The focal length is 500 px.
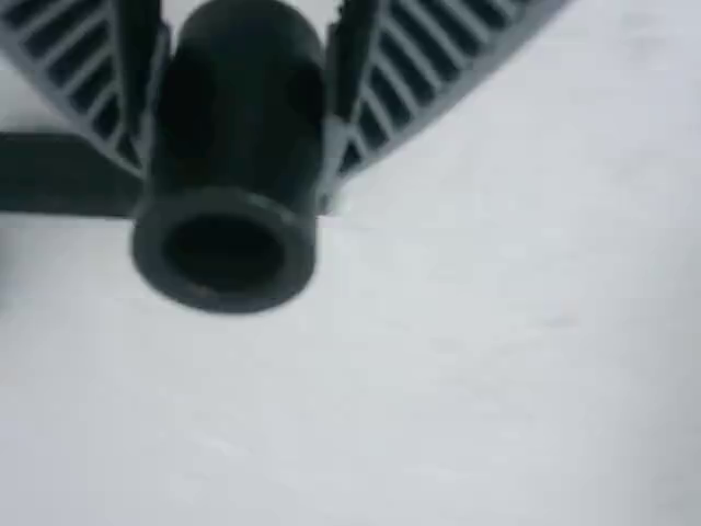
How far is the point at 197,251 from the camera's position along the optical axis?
0.110 meters

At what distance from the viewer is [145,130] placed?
0.111 meters

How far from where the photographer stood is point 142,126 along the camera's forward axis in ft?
0.365

